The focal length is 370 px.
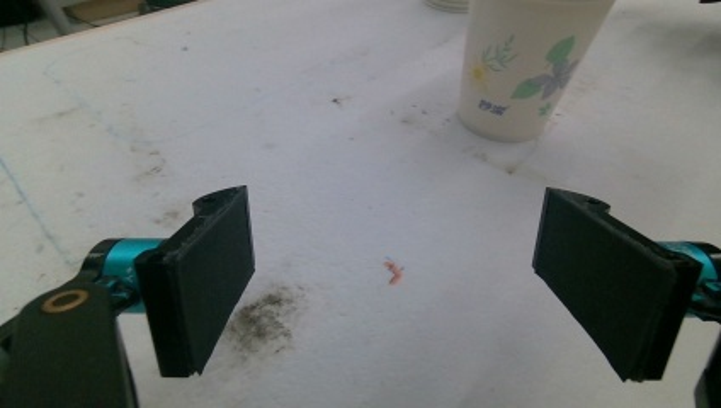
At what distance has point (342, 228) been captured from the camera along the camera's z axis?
169 mm

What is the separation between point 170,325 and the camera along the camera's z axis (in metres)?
0.066

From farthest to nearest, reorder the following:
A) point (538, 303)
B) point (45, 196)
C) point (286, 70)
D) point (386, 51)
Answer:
1. point (386, 51)
2. point (286, 70)
3. point (45, 196)
4. point (538, 303)

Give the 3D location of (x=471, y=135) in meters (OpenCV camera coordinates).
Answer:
(0.067, -0.042, 0.222)

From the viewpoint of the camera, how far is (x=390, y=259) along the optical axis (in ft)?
0.517

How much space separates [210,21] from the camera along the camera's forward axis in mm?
350

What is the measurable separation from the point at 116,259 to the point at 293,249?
0.295 ft

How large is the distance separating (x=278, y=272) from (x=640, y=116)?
0.247 m

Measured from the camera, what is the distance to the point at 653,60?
0.974ft

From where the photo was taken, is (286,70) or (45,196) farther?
(286,70)

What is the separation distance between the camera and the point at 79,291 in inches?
2.48

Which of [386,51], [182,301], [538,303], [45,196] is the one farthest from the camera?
[386,51]

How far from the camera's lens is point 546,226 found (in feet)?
0.321

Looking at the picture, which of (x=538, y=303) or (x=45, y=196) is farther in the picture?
(x=45, y=196)

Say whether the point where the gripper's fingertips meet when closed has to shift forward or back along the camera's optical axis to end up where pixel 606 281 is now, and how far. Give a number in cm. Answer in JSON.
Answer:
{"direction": "back", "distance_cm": 3.7}

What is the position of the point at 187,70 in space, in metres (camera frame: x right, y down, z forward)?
(-0.131, -0.101, 0.278)

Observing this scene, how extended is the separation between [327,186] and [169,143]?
101 millimetres

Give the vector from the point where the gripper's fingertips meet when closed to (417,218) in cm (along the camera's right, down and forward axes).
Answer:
(1.7, -0.1, 6.1)

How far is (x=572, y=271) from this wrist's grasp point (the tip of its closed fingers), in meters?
0.049

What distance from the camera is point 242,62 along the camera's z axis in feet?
0.947

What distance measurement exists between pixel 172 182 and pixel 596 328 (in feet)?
0.620

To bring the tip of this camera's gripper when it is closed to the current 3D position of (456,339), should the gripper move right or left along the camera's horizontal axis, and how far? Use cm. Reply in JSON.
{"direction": "right", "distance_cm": 2.5}

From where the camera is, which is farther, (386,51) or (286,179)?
(386,51)

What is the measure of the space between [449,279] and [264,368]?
78 millimetres

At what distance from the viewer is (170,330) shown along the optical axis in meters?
0.066

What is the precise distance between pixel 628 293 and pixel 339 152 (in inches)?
6.27

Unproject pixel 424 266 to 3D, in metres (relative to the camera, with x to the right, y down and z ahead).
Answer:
(0.027, 0.026, 0.155)
